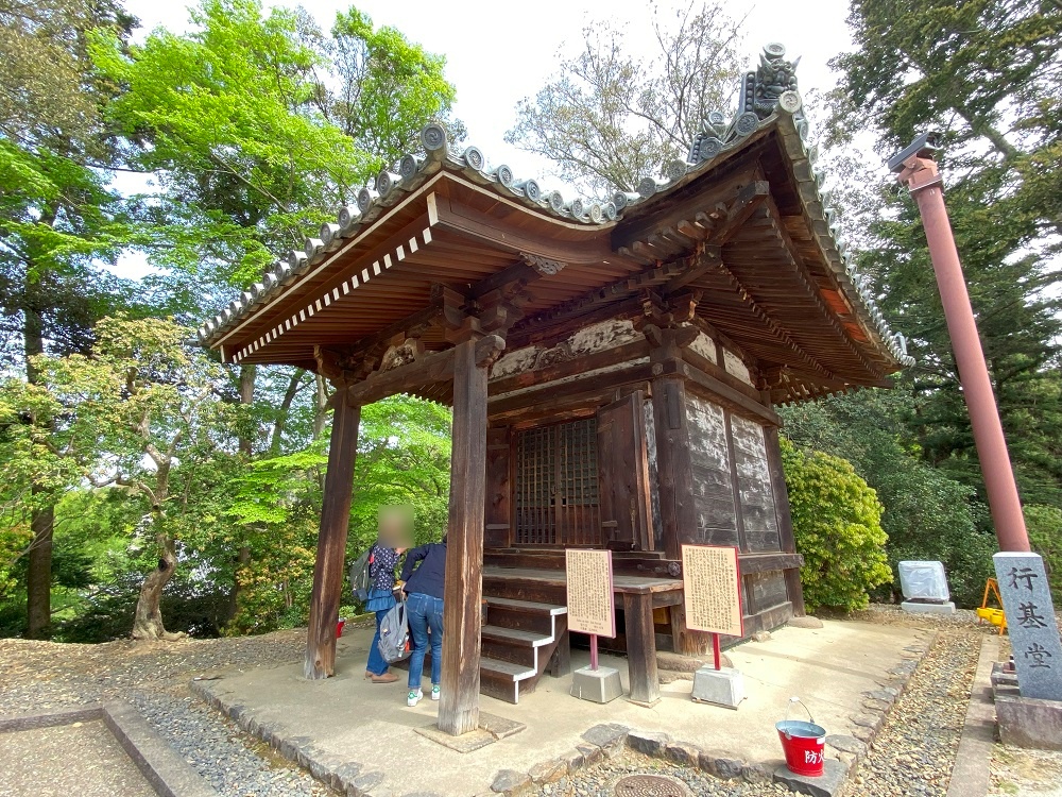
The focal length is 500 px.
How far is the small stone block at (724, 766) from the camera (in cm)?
302.1
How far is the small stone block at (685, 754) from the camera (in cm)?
318.4
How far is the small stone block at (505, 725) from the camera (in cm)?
360.0
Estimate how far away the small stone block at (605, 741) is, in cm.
341.0
